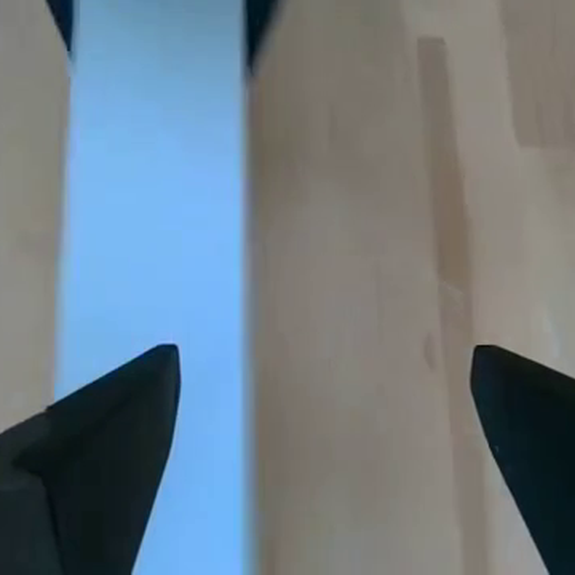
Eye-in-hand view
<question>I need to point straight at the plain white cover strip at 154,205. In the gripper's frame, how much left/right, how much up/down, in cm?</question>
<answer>Move 4.6cm left and 2.7cm up.</answer>
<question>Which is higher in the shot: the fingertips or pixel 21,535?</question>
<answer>In the shot, the fingertips appear higher than pixel 21,535.</answer>
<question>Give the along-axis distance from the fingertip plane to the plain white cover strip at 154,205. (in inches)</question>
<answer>1.9in or so.</answer>
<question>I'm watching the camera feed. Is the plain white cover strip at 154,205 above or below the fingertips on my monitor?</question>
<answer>The plain white cover strip at 154,205 appears above the fingertips in the 2D image.</answer>
